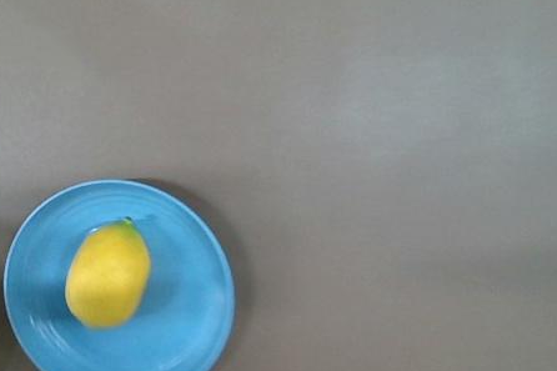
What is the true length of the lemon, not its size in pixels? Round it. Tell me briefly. 8 cm end to end.
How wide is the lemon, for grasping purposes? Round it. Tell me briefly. Something like 6 cm.
